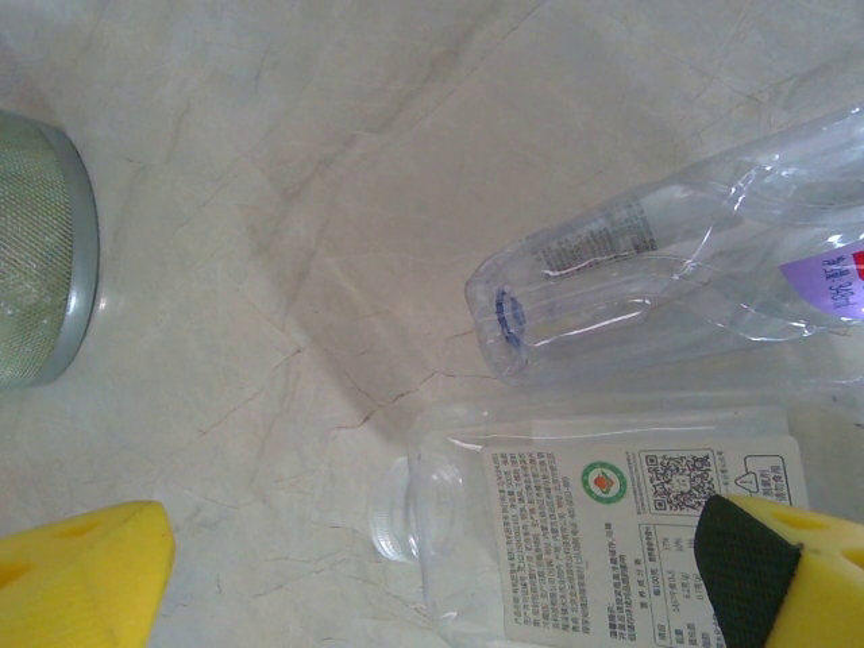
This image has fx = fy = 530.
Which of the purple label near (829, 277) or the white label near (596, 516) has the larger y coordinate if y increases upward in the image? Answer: the purple label
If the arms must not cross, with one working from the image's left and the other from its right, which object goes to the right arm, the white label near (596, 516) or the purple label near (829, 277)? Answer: the purple label
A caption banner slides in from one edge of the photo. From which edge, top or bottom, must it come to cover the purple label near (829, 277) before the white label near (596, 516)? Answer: top
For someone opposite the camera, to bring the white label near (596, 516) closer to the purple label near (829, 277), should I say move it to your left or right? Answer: left
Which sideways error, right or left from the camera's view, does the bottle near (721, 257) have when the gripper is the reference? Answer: right
